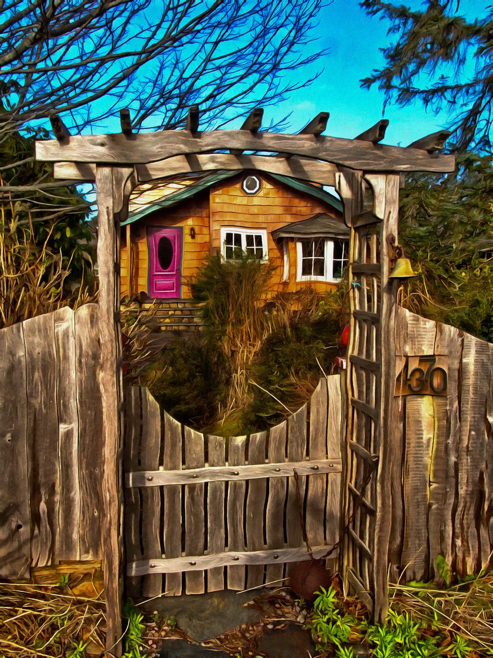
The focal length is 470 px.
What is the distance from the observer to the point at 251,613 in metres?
3.46

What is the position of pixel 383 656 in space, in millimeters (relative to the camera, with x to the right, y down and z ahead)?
(870, 2081, 3012)

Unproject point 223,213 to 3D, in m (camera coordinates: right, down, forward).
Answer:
(-0.63, -3.11, 12.71)

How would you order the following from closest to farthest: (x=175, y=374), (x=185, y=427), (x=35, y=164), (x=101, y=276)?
(x=101, y=276)
(x=185, y=427)
(x=35, y=164)
(x=175, y=374)

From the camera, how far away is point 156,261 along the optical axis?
13.4 metres

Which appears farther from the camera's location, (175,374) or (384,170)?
(175,374)

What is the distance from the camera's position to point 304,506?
12.0 ft

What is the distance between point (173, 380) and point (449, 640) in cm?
355

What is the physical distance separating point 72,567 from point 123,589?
0.40m

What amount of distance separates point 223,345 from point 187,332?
1503 mm

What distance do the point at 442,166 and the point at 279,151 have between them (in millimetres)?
1086

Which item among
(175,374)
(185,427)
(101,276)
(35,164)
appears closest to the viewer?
(101,276)

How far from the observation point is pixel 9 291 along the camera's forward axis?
3.49 meters

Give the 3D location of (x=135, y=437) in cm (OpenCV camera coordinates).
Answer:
(-77, 75, 328)

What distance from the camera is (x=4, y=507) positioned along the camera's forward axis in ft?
10.5

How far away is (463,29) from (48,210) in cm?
799

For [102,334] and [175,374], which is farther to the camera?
[175,374]

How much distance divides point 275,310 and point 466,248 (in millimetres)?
2580

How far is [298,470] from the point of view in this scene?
11.8ft

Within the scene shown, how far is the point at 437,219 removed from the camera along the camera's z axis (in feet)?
22.9

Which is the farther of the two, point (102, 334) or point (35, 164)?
point (35, 164)

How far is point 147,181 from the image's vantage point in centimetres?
325

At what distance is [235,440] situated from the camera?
3.47m
